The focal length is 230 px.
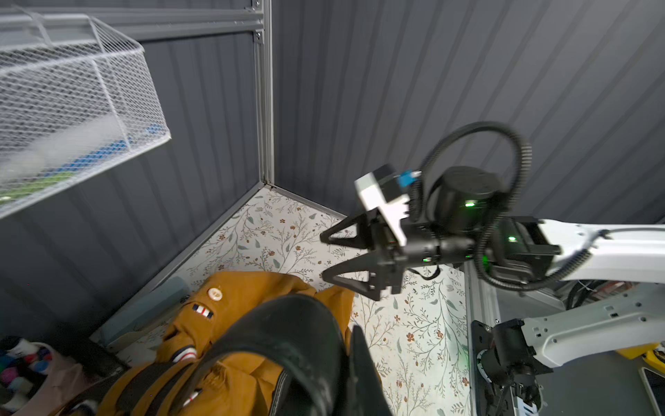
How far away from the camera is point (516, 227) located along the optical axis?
0.842 ft

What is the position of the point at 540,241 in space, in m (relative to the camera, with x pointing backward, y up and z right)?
(-0.255, -0.034, 0.228)

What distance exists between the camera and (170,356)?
27.7cm

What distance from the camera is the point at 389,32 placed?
508mm

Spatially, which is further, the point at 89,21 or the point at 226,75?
the point at 226,75

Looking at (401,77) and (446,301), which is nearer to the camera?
(401,77)

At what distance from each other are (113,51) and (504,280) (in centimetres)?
47.7

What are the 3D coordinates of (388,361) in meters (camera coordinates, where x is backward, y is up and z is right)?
(-0.504, -0.311, 0.121)

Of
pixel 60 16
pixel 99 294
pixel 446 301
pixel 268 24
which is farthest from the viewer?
pixel 446 301

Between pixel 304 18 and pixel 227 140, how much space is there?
0.34 metres

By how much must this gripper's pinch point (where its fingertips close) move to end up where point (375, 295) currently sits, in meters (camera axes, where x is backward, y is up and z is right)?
(-0.192, -0.051, 0.053)

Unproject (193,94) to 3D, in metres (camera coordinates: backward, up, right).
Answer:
(-0.475, 0.216, -0.284)

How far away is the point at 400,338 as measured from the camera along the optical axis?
541 millimetres

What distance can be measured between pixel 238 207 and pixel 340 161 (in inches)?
13.72

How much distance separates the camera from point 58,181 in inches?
9.41

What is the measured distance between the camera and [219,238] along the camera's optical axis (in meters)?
0.65

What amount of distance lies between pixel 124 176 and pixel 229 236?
291mm

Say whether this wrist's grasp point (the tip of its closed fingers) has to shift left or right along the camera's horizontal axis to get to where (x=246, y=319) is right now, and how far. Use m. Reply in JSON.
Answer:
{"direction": "left", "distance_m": 0.032}

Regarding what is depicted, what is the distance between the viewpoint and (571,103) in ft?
1.53

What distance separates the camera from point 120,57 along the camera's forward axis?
24.7cm

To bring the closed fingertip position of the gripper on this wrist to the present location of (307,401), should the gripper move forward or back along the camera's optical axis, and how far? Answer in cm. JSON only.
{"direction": "back", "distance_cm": 3.5}

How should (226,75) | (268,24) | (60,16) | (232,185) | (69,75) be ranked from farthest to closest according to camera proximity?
(232,185) → (268,24) → (226,75) → (60,16) → (69,75)

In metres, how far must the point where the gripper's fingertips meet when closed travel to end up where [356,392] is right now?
0.03

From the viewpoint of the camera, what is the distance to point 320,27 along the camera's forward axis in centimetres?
54.9

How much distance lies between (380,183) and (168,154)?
17.81 inches

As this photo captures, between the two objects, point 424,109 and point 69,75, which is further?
point 424,109

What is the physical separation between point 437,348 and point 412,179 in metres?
0.48
